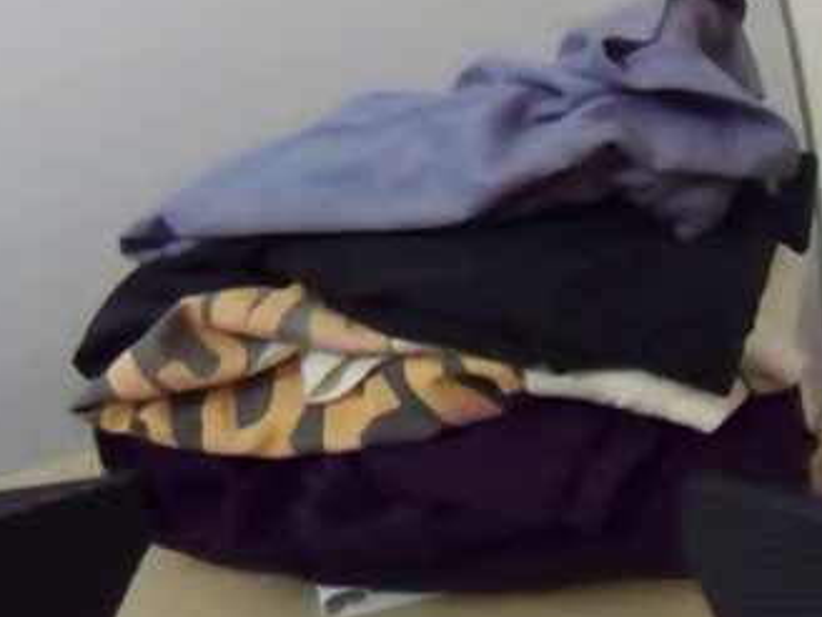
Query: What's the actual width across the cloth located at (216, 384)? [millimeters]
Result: 68 millimetres.
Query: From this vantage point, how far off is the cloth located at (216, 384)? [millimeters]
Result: 354 millimetres.
